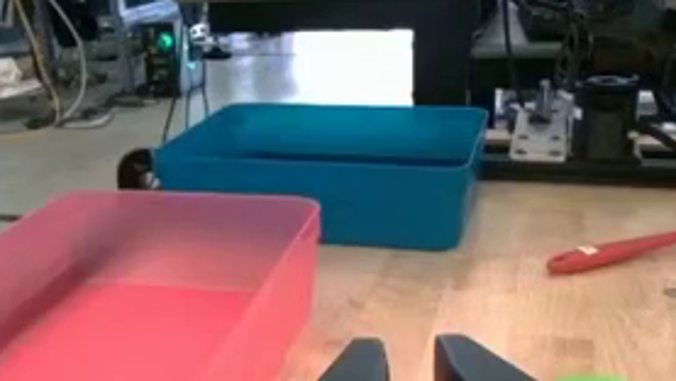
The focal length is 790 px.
nearer the camera, the spot at pixel 660,169 or the spot at pixel 286,308 = the spot at pixel 286,308
distance camera to the spot at pixel 98,238 = 54.5 centimeters
the spot at pixel 623,352 depth value = 44.5 centimeters
the spot at pixel 179,262 z-depth = 53.9 centimeters
